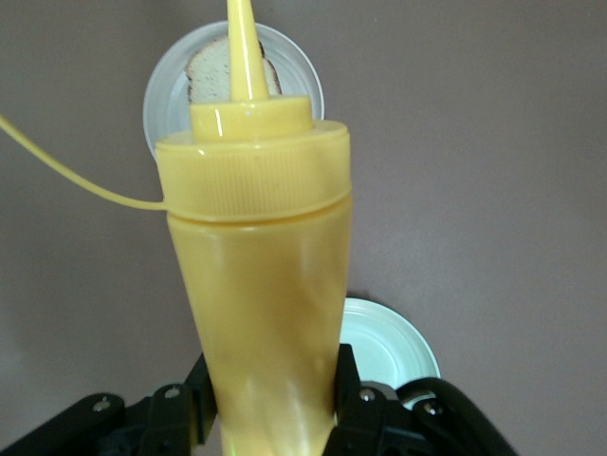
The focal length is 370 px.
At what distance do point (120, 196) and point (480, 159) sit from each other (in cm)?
41.2

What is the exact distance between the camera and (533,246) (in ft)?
1.308

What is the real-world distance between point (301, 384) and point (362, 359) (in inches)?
12.53

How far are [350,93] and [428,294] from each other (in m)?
0.240

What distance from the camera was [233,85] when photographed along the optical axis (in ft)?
0.285

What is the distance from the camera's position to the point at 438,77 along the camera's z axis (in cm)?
40.5

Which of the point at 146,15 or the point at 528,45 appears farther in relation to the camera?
the point at 146,15

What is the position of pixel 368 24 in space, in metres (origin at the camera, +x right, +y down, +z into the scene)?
(0.071, -0.231, 0.410)

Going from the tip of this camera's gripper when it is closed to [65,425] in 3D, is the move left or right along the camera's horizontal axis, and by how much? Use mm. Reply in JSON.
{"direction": "left", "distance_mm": 55}

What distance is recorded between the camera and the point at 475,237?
15.86 inches

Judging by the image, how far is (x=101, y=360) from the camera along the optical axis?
43.2 centimetres

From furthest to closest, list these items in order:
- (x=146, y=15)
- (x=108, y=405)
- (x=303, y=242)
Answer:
1. (x=146, y=15)
2. (x=108, y=405)
3. (x=303, y=242)

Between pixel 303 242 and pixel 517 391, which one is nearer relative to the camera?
pixel 303 242

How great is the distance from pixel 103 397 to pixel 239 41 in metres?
0.109

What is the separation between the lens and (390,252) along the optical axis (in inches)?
16.09

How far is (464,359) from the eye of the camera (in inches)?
15.89

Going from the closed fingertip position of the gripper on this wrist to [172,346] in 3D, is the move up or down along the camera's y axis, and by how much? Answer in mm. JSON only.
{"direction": "down", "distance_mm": 76}

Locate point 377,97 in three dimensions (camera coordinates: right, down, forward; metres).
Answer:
(0.080, -0.148, 0.410)

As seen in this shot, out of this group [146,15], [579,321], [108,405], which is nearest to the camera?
[108,405]

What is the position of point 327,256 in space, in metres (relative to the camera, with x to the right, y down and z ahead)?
(0.006, 0.007, 0.095)

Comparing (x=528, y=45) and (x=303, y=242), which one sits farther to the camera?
(x=528, y=45)

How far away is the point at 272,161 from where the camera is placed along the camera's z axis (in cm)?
7.9

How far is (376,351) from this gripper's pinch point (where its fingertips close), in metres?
0.266

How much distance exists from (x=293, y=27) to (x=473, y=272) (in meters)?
0.342

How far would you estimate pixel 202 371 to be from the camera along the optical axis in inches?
5.18

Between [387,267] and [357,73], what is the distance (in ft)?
0.720

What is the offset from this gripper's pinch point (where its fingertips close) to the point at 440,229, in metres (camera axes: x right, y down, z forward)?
(0.160, -0.060, 0.241)
